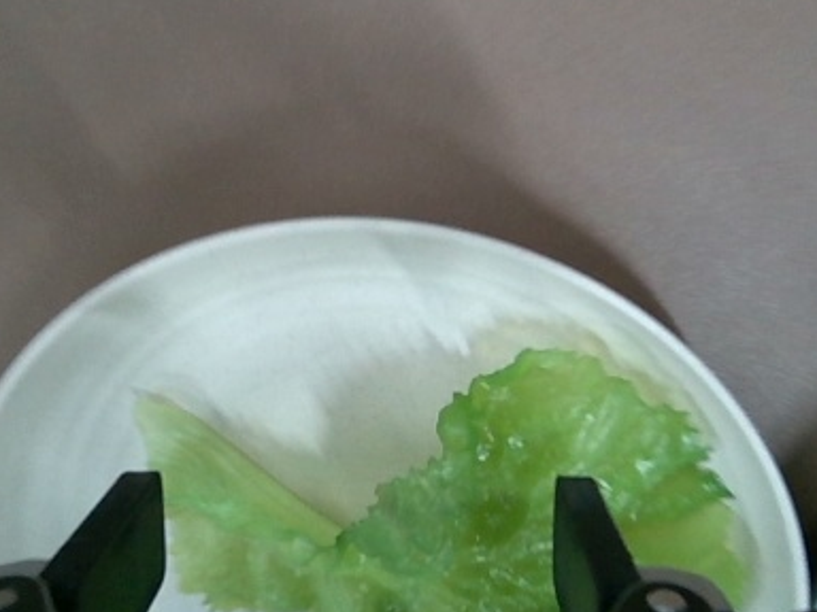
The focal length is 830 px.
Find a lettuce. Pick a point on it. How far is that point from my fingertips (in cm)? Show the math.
Where the fingertips would meet: pixel (357, 535), depth ≈ 16.4 cm
Lettuce: pixel (428, 602), depth ≈ 22.9 cm
Forward = object depth − fingertip depth = 22.9 − 16.4 = 6.5 cm
Right of the fingertips ≈ 1.6 cm
Down from the fingertips ≈ 4.4 cm
Distance = √(forward² + right² + down²) = √(6.5² + 1.6² + 4.4²) = 8.0 cm
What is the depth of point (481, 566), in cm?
22.5
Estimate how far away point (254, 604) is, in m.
0.23
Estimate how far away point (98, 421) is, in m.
0.23
